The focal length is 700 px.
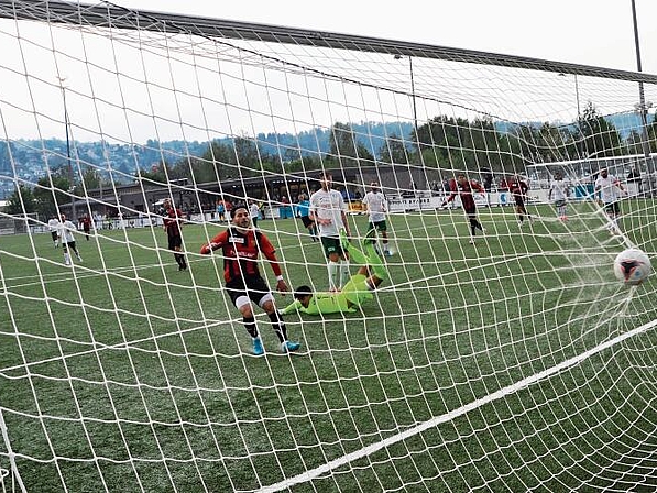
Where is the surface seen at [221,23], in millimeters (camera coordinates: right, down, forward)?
(-568, -1186, 3745)

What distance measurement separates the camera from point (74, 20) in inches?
131

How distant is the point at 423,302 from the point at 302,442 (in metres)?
4.39

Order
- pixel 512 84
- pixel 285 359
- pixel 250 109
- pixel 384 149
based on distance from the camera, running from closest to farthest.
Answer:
pixel 250 109
pixel 384 149
pixel 512 84
pixel 285 359

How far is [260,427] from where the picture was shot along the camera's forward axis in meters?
4.74

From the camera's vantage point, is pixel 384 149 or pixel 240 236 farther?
pixel 240 236

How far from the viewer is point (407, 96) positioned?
481 cm

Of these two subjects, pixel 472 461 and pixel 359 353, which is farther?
pixel 359 353

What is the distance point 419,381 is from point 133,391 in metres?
2.37

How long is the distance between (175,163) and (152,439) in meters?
1.98

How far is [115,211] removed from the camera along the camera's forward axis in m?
4.01

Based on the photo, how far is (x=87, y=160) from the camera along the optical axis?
134 inches

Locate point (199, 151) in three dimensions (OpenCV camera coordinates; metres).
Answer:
(-0.70, -0.52, 3.84)

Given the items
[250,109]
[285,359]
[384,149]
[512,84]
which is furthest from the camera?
[285,359]

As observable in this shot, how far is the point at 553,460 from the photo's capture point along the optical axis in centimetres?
395

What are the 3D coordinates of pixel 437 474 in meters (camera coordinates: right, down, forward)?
(0.59, 1.24, 3.80)

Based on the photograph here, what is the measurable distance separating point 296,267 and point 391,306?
4865 millimetres

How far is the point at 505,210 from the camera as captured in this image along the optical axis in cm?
643

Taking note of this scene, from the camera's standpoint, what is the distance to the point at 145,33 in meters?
3.59

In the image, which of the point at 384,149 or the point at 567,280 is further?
the point at 567,280

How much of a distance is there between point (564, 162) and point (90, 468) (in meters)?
4.38

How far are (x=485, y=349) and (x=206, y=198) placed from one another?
296 cm

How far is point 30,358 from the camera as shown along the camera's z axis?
7463 mm
